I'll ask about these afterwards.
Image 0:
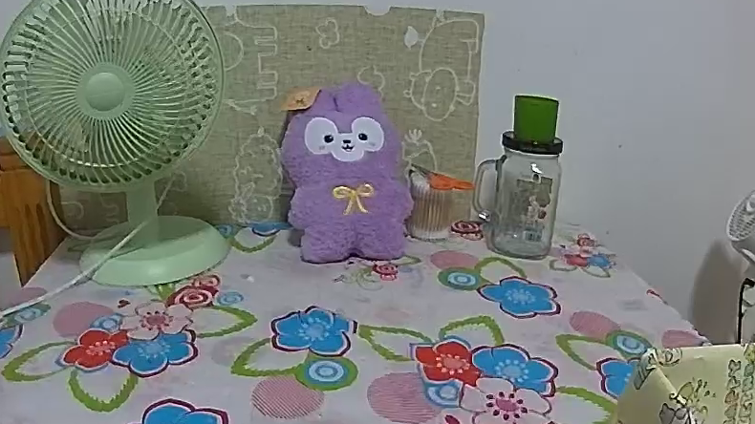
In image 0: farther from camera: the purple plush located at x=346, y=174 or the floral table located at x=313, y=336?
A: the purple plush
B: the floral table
A
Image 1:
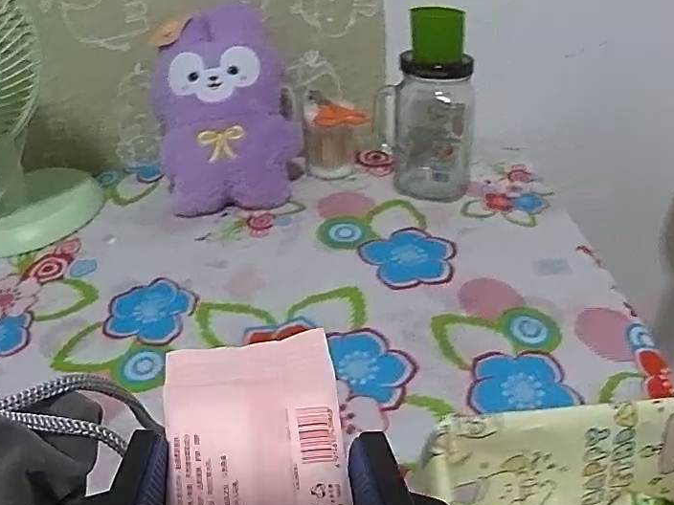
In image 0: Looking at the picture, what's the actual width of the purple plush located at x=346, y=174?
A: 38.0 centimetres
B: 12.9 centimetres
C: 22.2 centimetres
B
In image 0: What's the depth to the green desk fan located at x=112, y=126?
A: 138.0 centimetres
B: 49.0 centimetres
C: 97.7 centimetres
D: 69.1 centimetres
B
